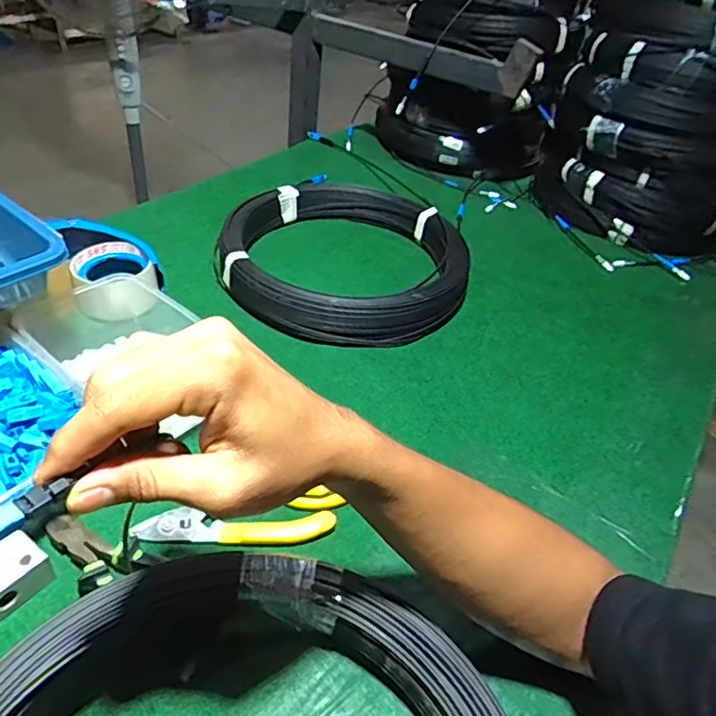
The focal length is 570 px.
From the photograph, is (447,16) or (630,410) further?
(447,16)

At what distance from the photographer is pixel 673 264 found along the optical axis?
825 millimetres

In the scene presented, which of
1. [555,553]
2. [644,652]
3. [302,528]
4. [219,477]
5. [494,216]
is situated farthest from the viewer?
[494,216]

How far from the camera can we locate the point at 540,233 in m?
0.85

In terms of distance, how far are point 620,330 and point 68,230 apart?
646 mm

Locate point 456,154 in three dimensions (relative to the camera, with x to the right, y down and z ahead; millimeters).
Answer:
(166, -342, 960)

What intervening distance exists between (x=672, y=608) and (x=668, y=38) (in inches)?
27.99

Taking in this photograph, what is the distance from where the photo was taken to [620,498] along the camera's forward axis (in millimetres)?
499

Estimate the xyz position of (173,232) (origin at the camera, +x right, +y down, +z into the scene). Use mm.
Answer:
(-235, -159, 727)

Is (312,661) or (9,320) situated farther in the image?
(9,320)

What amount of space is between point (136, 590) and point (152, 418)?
0.17m

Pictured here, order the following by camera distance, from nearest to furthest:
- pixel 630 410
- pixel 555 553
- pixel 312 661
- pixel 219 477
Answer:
pixel 219 477 < pixel 555 553 < pixel 312 661 < pixel 630 410

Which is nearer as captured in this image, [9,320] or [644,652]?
[644,652]

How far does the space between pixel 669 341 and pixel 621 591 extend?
42.1 centimetres

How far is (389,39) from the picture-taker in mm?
840

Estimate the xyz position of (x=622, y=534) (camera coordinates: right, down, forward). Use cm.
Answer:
(21.8, 14.5, 47.2)

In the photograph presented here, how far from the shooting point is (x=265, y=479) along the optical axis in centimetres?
23.6

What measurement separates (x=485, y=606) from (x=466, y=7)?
2.596 ft

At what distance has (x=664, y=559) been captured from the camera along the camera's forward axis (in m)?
0.46

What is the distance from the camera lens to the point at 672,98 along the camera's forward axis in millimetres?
724

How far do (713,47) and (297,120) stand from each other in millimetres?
640

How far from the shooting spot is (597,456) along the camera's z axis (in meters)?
0.53

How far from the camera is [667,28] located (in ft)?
2.35
